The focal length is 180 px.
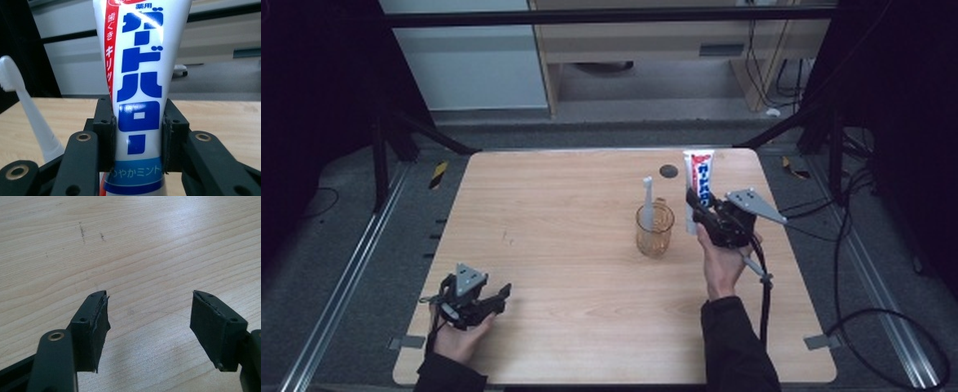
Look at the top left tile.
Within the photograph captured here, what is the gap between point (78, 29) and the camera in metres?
1.447

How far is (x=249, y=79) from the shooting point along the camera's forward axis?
1.542 m

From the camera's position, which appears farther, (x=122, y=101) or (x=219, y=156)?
(x=122, y=101)

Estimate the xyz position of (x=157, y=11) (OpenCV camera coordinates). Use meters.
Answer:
(0.012, -0.041, 0.085)

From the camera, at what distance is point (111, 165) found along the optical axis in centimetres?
8.0

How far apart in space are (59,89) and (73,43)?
0.580m

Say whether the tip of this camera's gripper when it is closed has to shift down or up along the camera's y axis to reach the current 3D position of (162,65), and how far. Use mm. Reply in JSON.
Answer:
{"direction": "up", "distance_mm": 24}

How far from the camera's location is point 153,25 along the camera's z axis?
0.085 meters

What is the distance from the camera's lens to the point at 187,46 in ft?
4.098

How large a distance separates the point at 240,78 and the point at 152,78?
175.9cm

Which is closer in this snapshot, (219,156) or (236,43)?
(219,156)

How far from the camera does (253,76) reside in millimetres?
1574

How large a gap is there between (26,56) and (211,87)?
155.7 centimetres

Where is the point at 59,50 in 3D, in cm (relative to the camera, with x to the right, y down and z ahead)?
(-65.1, -44.0, 158.4)

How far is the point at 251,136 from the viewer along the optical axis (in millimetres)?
317

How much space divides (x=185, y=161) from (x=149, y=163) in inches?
0.62

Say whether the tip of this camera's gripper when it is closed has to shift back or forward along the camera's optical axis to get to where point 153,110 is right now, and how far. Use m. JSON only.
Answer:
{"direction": "back", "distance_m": 0.029}

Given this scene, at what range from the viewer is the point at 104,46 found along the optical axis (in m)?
0.091

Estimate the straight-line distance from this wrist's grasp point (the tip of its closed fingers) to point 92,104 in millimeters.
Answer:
403

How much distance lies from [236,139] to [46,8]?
1.637m

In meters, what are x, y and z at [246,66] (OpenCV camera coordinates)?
(1.090, -0.296, 1.747)

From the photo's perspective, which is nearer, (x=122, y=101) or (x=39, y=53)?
(x=122, y=101)

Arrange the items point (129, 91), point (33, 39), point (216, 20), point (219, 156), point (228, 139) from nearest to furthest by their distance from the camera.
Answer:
point (219, 156) < point (129, 91) < point (228, 139) < point (216, 20) < point (33, 39)

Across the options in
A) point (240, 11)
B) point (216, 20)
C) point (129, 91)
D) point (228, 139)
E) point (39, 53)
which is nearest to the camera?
point (129, 91)

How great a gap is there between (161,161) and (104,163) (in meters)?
0.027

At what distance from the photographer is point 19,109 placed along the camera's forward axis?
21.85 inches

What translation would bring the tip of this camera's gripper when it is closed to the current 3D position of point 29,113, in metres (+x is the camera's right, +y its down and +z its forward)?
(-0.077, 0.003, 0.016)
